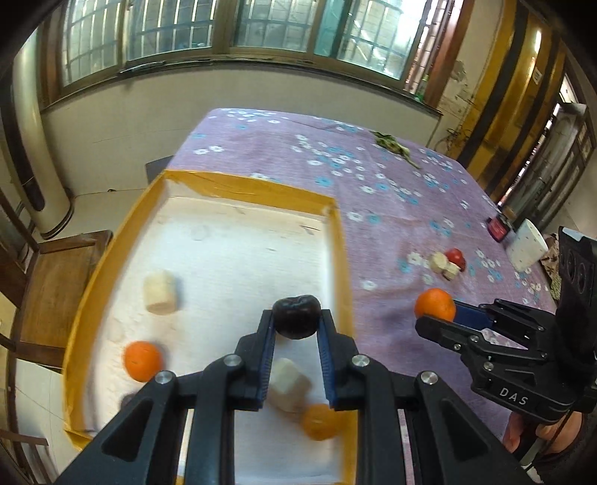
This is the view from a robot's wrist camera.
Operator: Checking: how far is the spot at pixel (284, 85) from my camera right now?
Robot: 95.2 cm
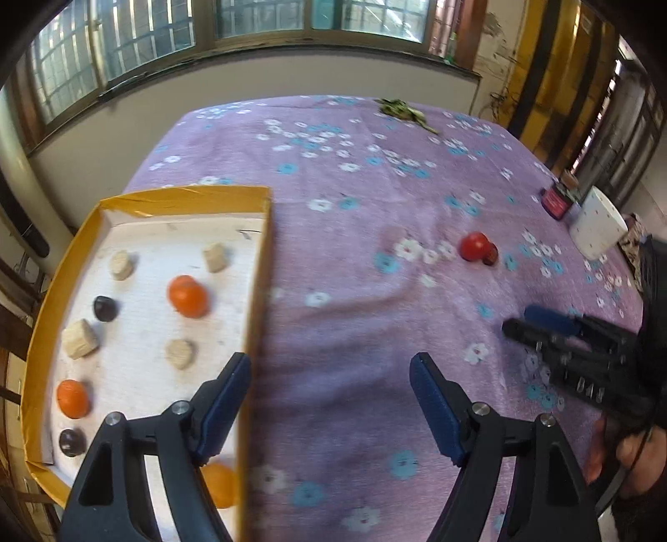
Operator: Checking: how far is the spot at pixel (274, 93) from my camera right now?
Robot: 91.1 cm
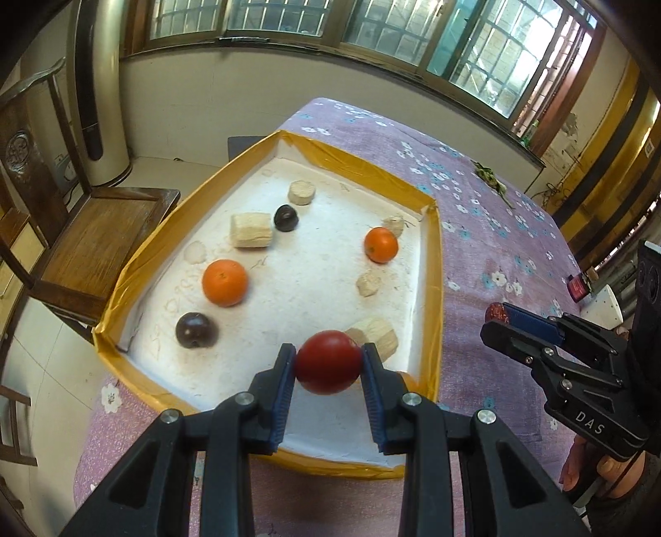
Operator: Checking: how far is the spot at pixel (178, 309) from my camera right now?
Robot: 16.9 cm
